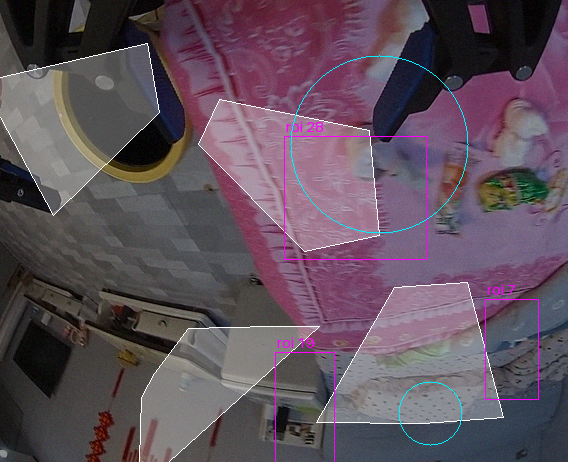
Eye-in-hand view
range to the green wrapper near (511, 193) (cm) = 24.1
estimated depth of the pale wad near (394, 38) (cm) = 16.7
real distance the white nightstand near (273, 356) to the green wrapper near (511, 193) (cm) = 115.7
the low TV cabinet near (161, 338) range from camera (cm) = 189.5
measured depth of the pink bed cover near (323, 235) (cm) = 36.7
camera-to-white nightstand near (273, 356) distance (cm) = 116.9
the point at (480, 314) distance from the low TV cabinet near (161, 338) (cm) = 207.9
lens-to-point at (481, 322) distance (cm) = 56.6
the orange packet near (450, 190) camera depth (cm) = 27.1
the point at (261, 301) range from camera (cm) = 139.1
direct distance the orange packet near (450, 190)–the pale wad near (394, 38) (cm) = 18.1
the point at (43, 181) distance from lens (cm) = 121.4
